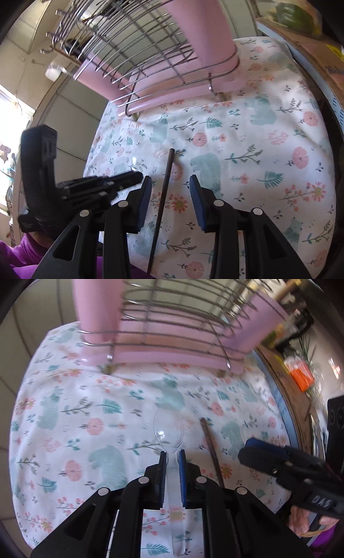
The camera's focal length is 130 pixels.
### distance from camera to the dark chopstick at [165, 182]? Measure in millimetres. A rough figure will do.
It's 165mm away.

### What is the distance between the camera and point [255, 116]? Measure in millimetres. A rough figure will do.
Somewhere near 141mm.

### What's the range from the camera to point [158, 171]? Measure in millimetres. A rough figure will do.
Depth: 186mm.

